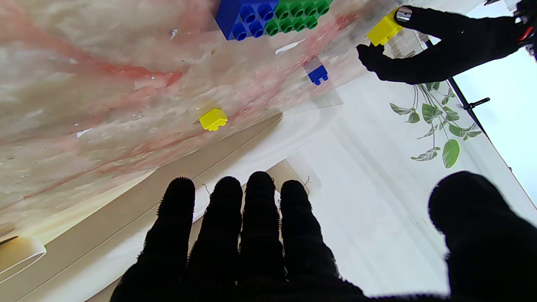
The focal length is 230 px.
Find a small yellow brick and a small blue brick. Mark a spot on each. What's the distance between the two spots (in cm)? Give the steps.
Small yellow brick: pixel (213, 120), depth ≈ 34.6 cm
Small blue brick: pixel (243, 15), depth ≈ 14.8 cm
Difference in the image plane ≈ 7.4 cm
Depth difference = 34.6 - 14.8 = 19.8 cm
Total distance = √(difference in the image plane² + depth difference²) = √(7.4² + 19.8²) = 21.1 cm
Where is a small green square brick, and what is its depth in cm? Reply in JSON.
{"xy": [297, 14], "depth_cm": 17.7}
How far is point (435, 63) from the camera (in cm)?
27.5
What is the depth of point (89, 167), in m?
0.30
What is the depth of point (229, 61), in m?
0.23
